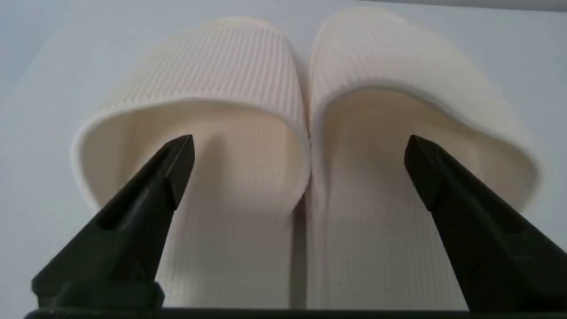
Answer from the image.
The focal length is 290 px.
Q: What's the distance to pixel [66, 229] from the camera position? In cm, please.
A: 16 cm.
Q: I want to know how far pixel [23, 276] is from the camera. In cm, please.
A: 14 cm.
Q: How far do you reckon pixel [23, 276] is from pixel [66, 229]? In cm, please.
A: 3 cm.
